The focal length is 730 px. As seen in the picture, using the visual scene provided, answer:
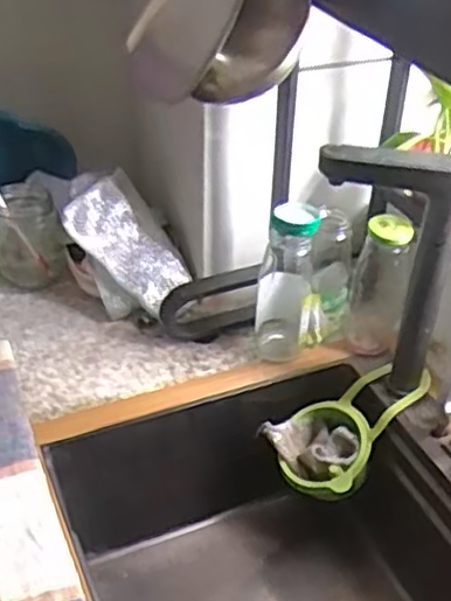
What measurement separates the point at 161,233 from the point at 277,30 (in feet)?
1.600

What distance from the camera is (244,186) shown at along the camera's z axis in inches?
33.84

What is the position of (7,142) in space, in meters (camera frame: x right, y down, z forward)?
(-0.252, -0.182, 0.909)

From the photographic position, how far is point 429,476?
2.459 ft

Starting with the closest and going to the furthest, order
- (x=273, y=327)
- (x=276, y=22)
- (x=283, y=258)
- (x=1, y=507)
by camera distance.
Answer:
(x=276, y=22) → (x=1, y=507) → (x=283, y=258) → (x=273, y=327)

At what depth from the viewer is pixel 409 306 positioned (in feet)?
2.497

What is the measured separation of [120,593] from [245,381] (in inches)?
11.22

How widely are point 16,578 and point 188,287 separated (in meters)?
0.357

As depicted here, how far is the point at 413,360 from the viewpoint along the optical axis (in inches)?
31.03

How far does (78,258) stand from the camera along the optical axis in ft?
3.075

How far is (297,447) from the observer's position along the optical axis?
848 millimetres

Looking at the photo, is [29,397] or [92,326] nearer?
[29,397]

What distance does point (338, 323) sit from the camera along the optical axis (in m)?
0.870

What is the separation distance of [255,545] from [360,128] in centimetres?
52.1

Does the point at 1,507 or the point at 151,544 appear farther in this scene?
the point at 151,544

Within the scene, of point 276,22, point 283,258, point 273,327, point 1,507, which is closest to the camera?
point 276,22

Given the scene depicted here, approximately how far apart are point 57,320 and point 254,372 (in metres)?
0.247

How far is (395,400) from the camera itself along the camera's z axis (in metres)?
0.791

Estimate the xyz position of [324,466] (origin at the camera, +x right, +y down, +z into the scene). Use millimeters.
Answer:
(110, 184, 794)

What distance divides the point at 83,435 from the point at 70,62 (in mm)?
583

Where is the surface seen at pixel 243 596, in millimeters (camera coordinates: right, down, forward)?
(21, 349, 836)

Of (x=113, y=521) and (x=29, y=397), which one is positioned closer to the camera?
(x=29, y=397)

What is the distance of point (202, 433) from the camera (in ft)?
2.760
